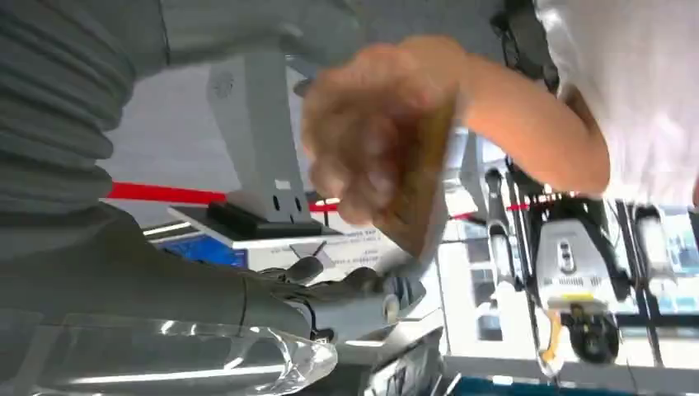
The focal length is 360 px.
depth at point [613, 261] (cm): 146
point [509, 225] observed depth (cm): 174
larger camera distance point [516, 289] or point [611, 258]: point [516, 289]
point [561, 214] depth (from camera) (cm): 156
